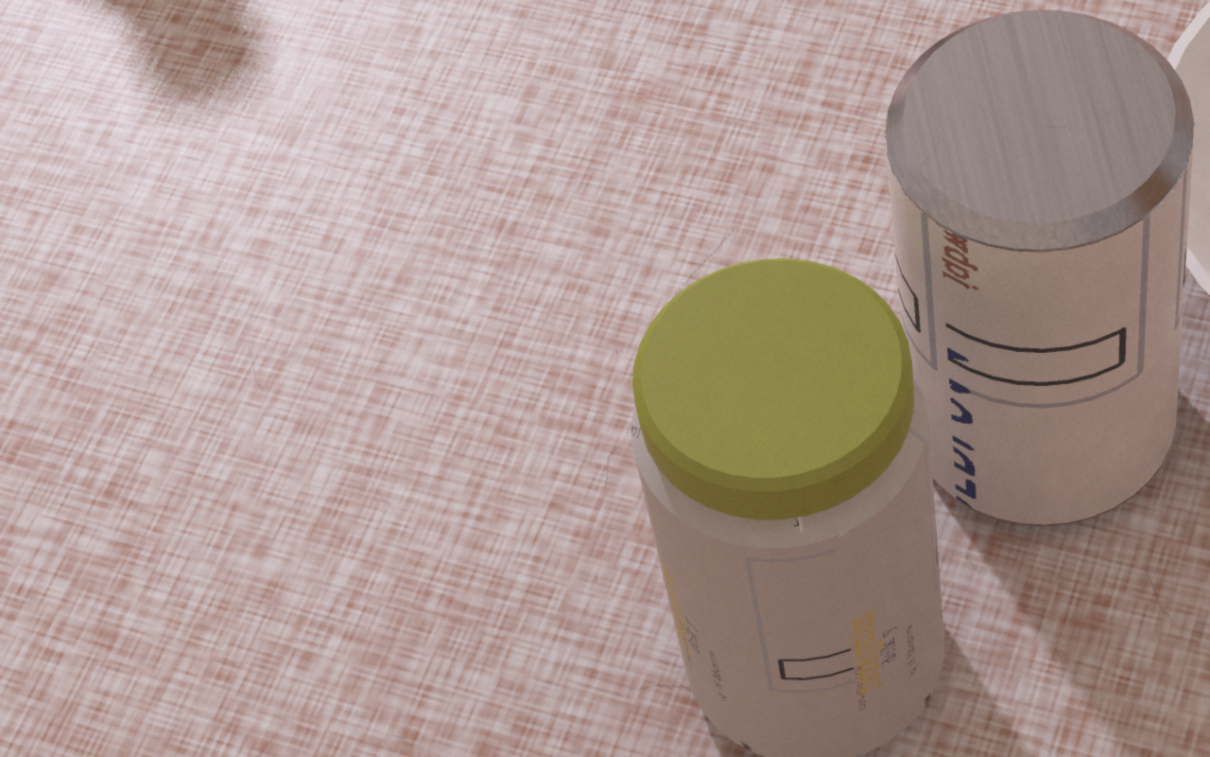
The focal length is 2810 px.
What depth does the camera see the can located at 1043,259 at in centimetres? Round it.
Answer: ~59 cm
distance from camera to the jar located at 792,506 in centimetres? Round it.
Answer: ~56 cm
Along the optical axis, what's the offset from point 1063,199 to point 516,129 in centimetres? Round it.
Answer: ~19 cm
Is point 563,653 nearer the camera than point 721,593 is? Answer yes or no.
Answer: no
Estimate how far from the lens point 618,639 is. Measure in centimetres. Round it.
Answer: ~69 cm
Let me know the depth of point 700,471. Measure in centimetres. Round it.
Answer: ~56 cm
